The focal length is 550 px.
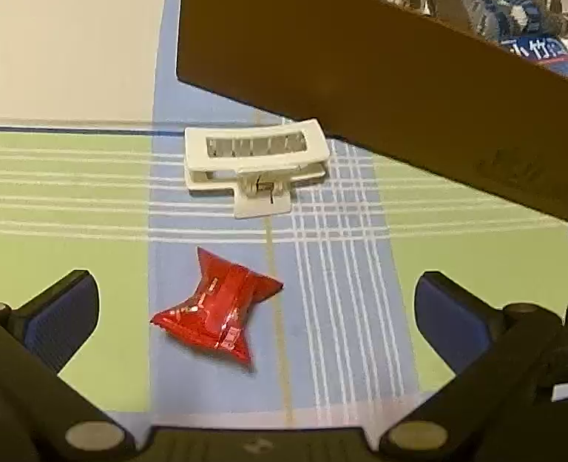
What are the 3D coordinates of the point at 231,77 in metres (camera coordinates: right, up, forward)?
(-0.033, 0.098, 0.344)

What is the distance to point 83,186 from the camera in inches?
12.46

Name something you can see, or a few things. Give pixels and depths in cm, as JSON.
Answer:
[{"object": "red snack packet", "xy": [219, 312], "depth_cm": 26.5}, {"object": "brown cardboard box", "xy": [391, 111], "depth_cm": 33.0}]

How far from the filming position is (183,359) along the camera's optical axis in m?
0.284

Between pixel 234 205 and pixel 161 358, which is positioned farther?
pixel 234 205

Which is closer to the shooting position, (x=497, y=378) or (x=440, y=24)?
(x=497, y=378)

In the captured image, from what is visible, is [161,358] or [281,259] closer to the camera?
[161,358]

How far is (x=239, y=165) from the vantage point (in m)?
0.314

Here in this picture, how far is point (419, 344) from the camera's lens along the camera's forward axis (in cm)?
31.3

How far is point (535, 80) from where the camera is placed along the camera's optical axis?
27.4 centimetres

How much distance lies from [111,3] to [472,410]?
402mm

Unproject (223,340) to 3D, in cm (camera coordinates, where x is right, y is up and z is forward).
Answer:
(-2.9, -5.4, 26.3)

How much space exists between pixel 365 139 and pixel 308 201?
0.194 feet

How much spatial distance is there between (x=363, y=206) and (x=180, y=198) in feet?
0.377

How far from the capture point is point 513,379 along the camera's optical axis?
7.7 centimetres

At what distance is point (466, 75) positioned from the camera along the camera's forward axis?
286 millimetres

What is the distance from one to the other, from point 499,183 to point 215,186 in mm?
191

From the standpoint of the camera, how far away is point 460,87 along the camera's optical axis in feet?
0.970
